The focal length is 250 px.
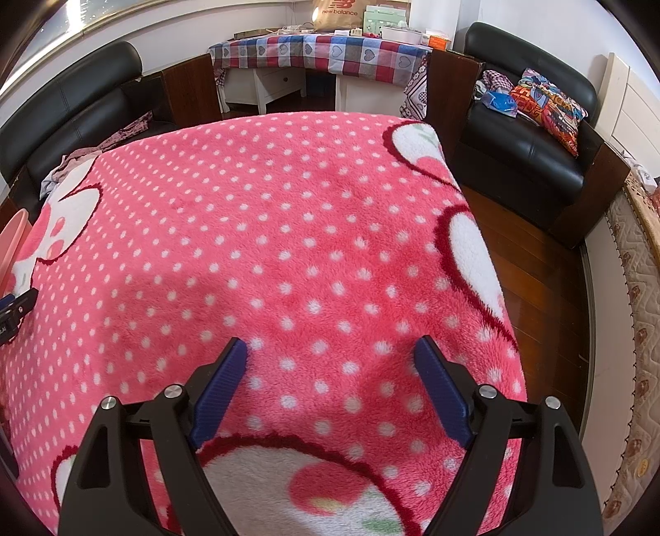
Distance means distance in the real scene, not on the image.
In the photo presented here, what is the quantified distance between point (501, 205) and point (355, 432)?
113.3cm

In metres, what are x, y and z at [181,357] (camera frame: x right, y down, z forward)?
(-0.078, 0.045, 0.112)

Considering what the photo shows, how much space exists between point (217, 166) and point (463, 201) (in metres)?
0.203

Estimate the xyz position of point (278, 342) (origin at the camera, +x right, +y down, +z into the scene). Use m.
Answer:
(-0.026, 0.034, 0.119)

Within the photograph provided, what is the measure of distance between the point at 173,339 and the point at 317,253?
0.317 ft

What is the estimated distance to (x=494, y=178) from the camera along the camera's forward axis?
2.665 ft

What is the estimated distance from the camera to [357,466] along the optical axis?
8.6cm

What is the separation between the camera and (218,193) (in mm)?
177

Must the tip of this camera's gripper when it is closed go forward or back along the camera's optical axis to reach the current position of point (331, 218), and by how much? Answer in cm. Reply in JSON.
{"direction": "forward", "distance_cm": 3.2}

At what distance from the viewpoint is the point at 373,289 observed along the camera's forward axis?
13.4 centimetres

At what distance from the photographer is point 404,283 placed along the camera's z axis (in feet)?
0.437

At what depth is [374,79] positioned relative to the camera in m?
0.833

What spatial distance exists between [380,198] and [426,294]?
2.83 inches

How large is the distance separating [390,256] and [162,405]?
13.1 cm

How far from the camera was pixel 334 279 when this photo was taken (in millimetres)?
138

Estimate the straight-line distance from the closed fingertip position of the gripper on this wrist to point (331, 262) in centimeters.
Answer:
4.4

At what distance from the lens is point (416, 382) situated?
106 mm

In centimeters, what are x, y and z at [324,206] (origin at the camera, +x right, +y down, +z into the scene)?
(-0.4, -4.4, 16.8)

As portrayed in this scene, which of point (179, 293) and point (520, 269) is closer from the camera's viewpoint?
point (179, 293)

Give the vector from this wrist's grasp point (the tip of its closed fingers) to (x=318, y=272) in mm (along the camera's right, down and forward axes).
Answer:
(-8, -36, 11)

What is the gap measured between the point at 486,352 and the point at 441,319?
3.0 centimetres

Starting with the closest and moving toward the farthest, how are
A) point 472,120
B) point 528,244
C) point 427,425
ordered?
point 427,425 < point 472,120 < point 528,244

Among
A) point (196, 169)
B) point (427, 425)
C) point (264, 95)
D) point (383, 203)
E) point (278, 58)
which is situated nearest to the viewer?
point (427, 425)

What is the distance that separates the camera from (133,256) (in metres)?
0.145

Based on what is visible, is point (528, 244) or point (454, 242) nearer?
point (454, 242)

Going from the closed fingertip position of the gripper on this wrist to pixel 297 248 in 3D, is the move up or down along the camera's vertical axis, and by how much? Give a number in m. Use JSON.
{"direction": "up", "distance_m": 0.050}

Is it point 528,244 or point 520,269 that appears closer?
point 520,269
